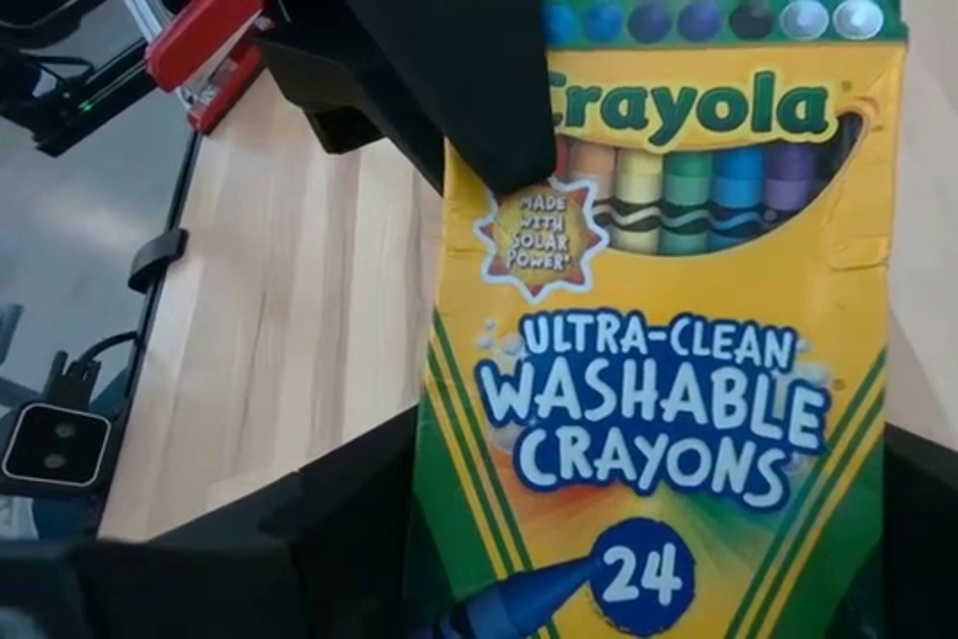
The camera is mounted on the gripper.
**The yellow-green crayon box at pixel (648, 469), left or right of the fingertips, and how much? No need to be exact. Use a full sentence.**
The left/right displacement of the yellow-green crayon box relative to the tool tip is 1 mm to the right.

